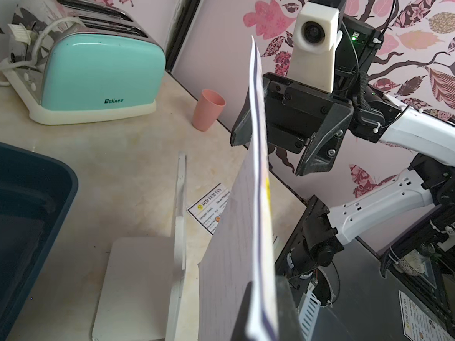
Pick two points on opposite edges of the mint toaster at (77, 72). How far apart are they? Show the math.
True span ≈ 25.1 cm
Edges: (65, 123), (94, 2)
Span in pixels = √((94 - 65)² + (123 - 2)²) = 124 px
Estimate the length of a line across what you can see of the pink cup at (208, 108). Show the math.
True span ≈ 12.0 cm
Edges: (200, 130), (215, 92)
Span in pixels = √((215 - 200)² + (130 - 92)²) = 41 px
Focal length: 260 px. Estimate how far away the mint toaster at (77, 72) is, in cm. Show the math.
Distance = focal length × true span / span in pixels = 260 × 25.1 / 124 = 52.6 cm
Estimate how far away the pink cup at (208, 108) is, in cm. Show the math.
Distance = focal length × true span / span in pixels = 260 × 12.0 / 41 = 76.1 cm
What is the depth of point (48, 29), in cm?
43.7
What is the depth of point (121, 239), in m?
0.435
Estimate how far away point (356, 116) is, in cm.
33.9
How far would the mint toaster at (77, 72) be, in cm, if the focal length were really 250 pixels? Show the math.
Distance = focal length × true span / span in pixels = 250 × 25.1 / 124 = 50.6 cm
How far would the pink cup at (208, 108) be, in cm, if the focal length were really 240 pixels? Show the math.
Distance = focal length × true span / span in pixels = 240 × 12.0 / 41 = 70.2 cm
